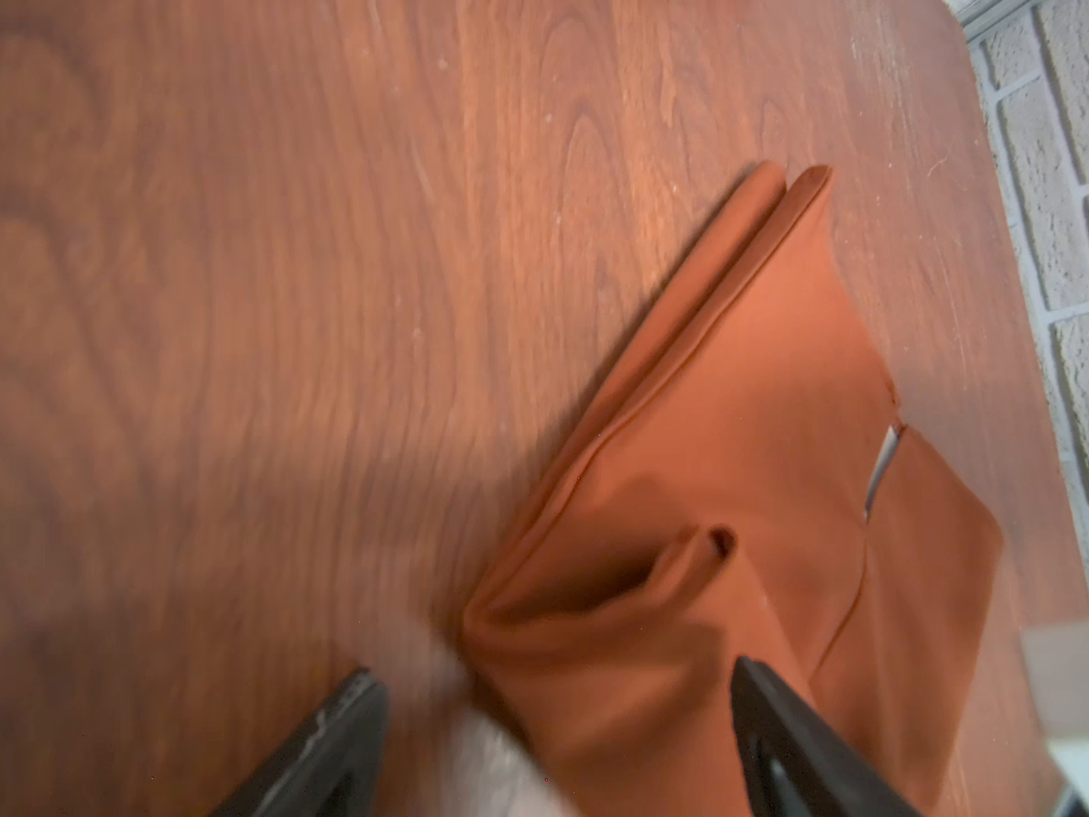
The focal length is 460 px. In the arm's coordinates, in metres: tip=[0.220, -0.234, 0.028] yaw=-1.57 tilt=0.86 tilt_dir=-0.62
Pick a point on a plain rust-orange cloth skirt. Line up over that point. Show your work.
Plain rust-orange cloth skirt: pixel (697, 546)
Where the gripper would land: (535, 662)
Error right in the picture ≈ 0.050 m
Error up in the picture ≈ 0.023 m
Picture right, in the arm's axes = (cos(yaw), sin(yaw)) = (cos(-1.57), sin(-1.57)) = (0.001, -1.000)
Picture up, in the arm's axes = (-sin(yaw), cos(yaw)) = (1.000, 0.001)
Move = error right × picture right + error up × picture up = 0.050 × (0.001, -1.000) + 0.023 × (1.000, 0.001) = (0.023, -0.050) m
Target = tip + move = (0.220, -0.234) + (0.023, -0.050) = (0.243, -0.284) m
Distance to move = √(0.023² + (-0.050)²) = 0.055 m
Lined up already (within 0.02 m)? 0.055 ≥ 0.02, so no
